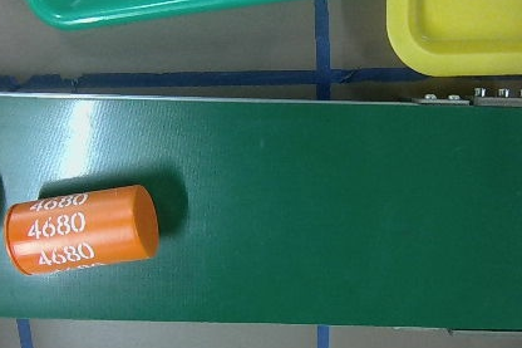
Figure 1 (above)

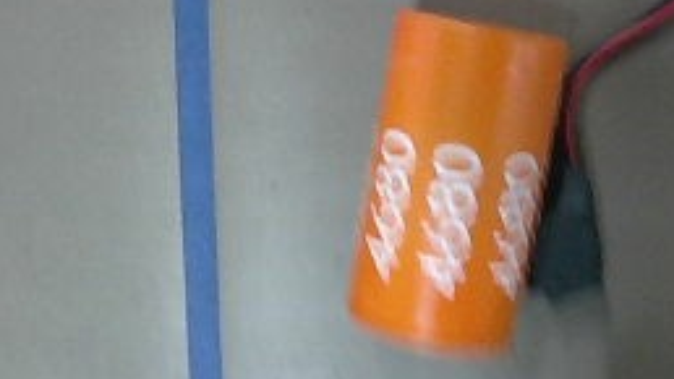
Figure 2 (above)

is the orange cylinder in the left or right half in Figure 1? left
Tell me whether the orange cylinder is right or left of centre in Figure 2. right
